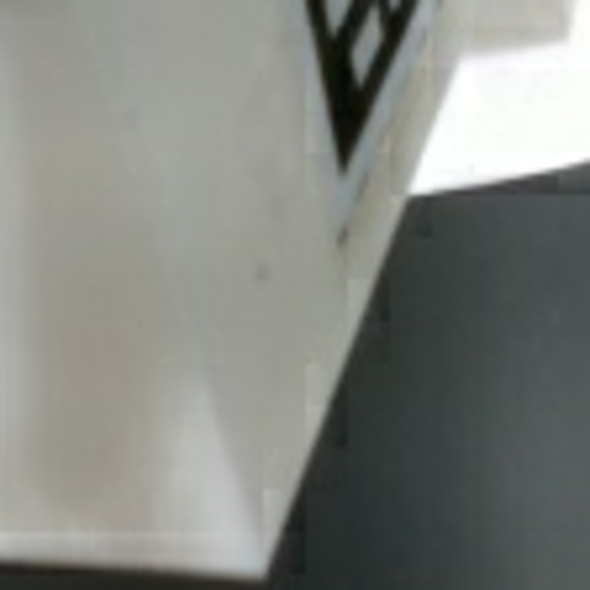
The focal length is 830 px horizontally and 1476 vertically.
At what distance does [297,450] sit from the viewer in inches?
2.97

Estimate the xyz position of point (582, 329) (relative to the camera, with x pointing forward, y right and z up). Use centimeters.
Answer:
(24.7, 8.6, -0.6)

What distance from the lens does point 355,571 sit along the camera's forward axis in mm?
292

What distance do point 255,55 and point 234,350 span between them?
14 mm

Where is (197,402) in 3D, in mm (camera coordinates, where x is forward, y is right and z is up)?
(66, -8, -5)

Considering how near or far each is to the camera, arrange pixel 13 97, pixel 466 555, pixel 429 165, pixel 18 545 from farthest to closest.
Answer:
pixel 466 555 > pixel 429 165 > pixel 18 545 > pixel 13 97

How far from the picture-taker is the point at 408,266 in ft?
0.732

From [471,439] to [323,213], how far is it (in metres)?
0.198

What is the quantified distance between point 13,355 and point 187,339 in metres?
0.016

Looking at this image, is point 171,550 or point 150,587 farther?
point 150,587

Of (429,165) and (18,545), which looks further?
(429,165)

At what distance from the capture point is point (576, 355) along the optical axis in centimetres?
25.3

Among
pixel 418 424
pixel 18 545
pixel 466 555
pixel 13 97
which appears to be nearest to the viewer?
pixel 13 97

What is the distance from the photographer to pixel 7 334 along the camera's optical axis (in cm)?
6.9

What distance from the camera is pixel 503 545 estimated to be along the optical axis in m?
0.299

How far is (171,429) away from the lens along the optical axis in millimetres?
68

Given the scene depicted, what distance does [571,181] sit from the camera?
21.8 centimetres

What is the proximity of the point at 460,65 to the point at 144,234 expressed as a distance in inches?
4.04

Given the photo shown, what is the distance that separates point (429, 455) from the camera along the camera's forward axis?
0.874 ft

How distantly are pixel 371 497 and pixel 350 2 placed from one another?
202mm

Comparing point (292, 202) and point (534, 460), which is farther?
point (534, 460)

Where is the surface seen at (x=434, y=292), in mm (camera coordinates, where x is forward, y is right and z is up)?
(230, 39, 0)
